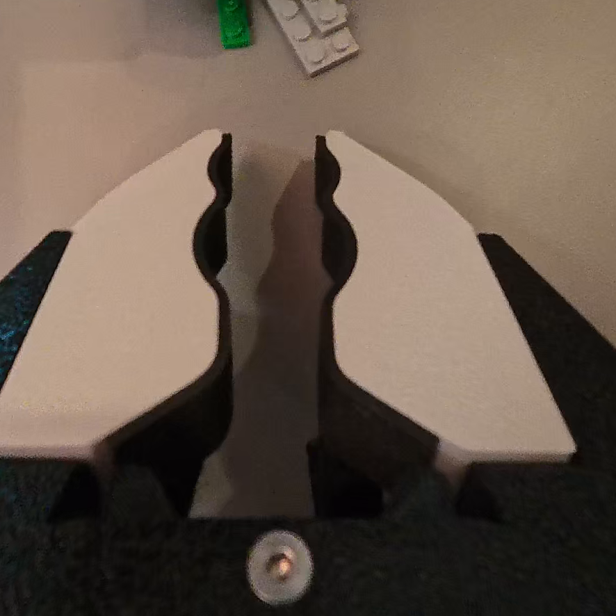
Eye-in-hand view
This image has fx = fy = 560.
Say which is more distant from the camera: point [486, 313] or point [277, 320].
1. point [486, 313] 2. point [277, 320]
2. point [277, 320]
Give the depth of the green plate seen at [231, 1] relative to the camera.
1. 145 mm 2. 90 mm
1. 145 mm
how about point [283, 195], is it farther than 86 mm from the camera
1. No 2. Yes
2. Yes
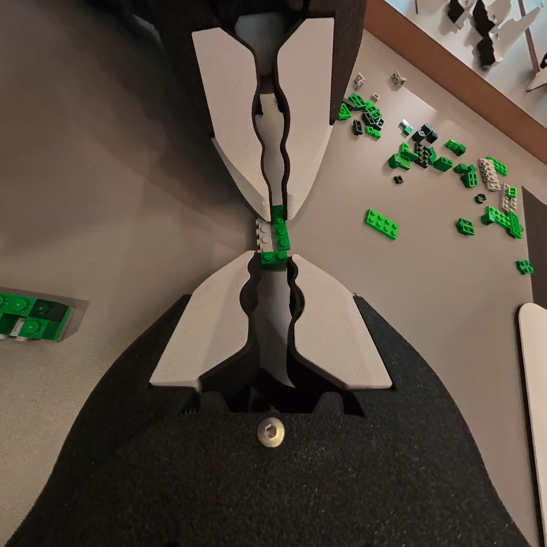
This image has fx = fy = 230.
Say which is more distant from the camera: point [467, 32] or the short two-stud bright-green brick seen at [273, 259].
1. point [467, 32] 2. the short two-stud bright-green brick seen at [273, 259]
1. point [467, 32]
Give the depth of point [173, 214] relative to the camera.
1. 149 mm 2. 229 mm 3. 96 mm 4. 63 mm
1. 149 mm
how about point [107, 75], is it farther than 300 mm from the camera
1. No 2. Yes
1. No
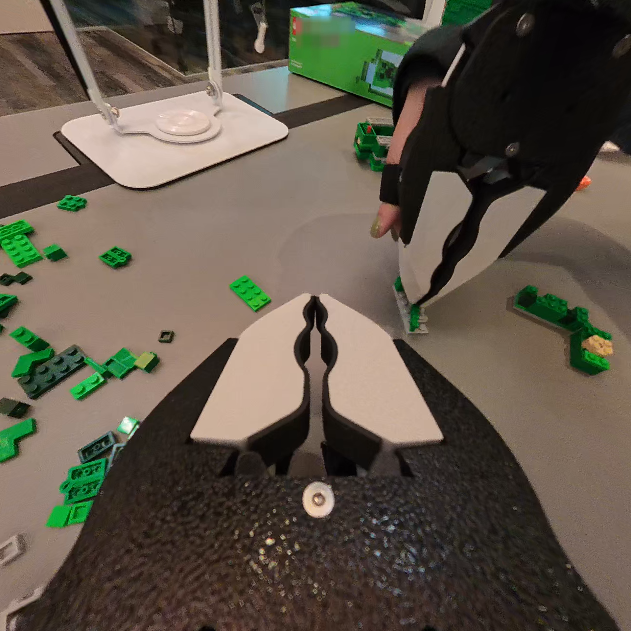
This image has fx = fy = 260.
Say which is more distant from the camera: point [272, 93] or the white stand seen at [171, 136].
1. the white stand seen at [171, 136] 2. point [272, 93]
2. point [272, 93]
Give the depth of the green plate seen at [250, 292] relative to the camera.
1. 206 mm 2. 339 mm 3. 126 mm
1. 206 mm
how about point [568, 1], is it farther than 200 mm from the camera
1. No 2. Yes
1. No
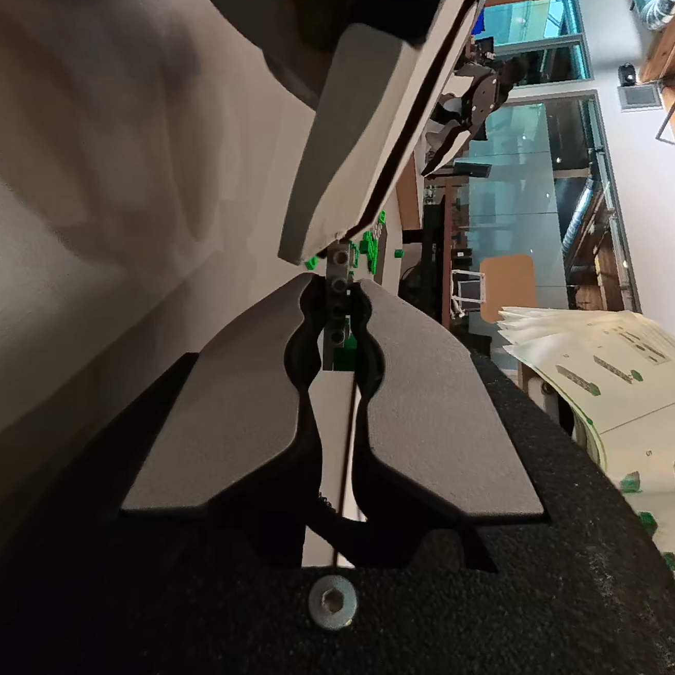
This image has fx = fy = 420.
Say which is more distant from the camera: the instruction booklet seen at [645, 436] or the grey studded brick seen at [337, 259].
1. the grey studded brick 2. the instruction booklet
2. the instruction booklet
Give the depth of point [622, 405] relative to the camera.
1. 326 mm 2. 1387 mm 3. 2862 mm 4. 672 mm
1. 326 mm
how about point [16, 393], is it farther than 40 mm from the camera
1. Yes 2. No
1. Yes
